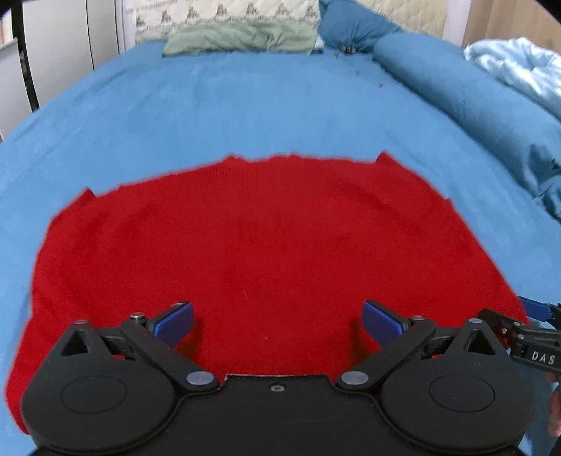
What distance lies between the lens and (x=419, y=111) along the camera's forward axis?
1.543ft

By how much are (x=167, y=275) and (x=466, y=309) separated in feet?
0.802

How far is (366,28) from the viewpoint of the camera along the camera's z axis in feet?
2.755

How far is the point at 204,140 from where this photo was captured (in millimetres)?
311

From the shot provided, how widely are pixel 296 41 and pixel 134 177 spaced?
87.6 centimetres

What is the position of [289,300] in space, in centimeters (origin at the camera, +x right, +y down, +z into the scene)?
(0.9, 4.0, 17.8)

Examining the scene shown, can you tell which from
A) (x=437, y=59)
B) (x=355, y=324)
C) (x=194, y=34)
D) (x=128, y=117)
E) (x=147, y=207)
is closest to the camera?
(x=355, y=324)

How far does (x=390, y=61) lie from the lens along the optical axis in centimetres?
64.2

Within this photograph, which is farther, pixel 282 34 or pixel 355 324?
pixel 282 34

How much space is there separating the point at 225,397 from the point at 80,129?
503 millimetres

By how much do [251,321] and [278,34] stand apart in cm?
101.5

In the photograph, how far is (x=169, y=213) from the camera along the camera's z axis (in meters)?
0.221

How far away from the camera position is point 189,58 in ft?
2.234

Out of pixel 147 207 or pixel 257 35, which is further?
pixel 257 35

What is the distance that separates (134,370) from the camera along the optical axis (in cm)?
5.8

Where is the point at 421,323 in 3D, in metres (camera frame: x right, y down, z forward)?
(0.056, 0.031, 0.087)

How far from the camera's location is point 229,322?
16.4 cm
